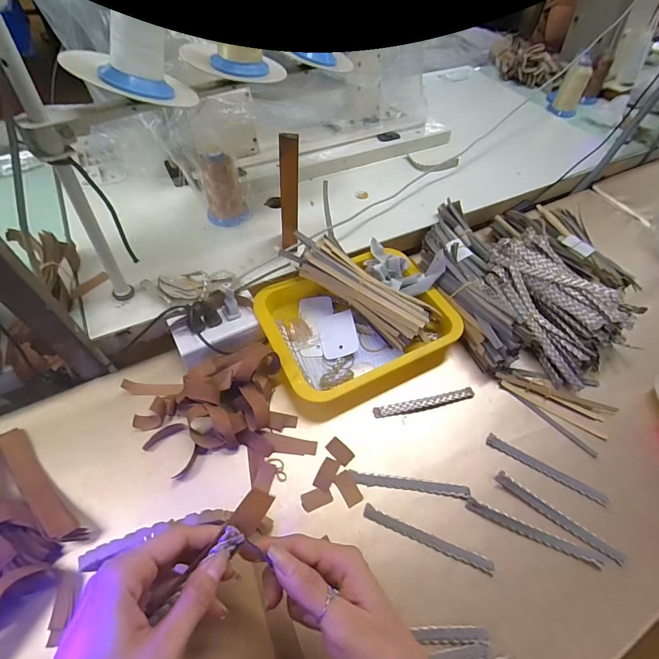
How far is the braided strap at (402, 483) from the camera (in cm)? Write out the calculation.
Opposite edges: (352, 477), (471, 494)
Actual size ≈ 13.8 cm
Apparent size = sqrt((471 - 352)^2 + (494 - 477)^2) = 120 px
Focal length ≈ 370 px
Depth = focal length * actual size / apparent size = 370 * 13.8 / 120 = 42.5 cm
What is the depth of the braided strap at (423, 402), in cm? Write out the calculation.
Opposite edges: (373, 415), (474, 393)
Actual size ≈ 13.5 cm
Apparent size = sqrt((474 - 373)^2 + (415 - 393)^2) = 103 px
Depth = focal length * actual size / apparent size = 370 * 13.5 / 103 = 48.5 cm
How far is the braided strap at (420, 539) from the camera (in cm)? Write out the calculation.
Opposite edges: (364, 509), (494, 570)
Actual size ≈ 15.4 cm
Apparent size = sqrt((494 - 364)^2 + (570 - 509)^2) = 144 px
Depth = focal length * actual size / apparent size = 370 * 15.4 / 144 = 39.6 cm
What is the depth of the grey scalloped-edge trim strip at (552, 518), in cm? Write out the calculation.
Opposite edges: (496, 474), (624, 563)
Actual size ≈ 17.5 cm
Apparent size = sqrt((624 - 496)^2 + (563 - 474)^2) = 156 px
Depth = focal length * actual size / apparent size = 370 * 17.5 / 156 = 41.5 cm
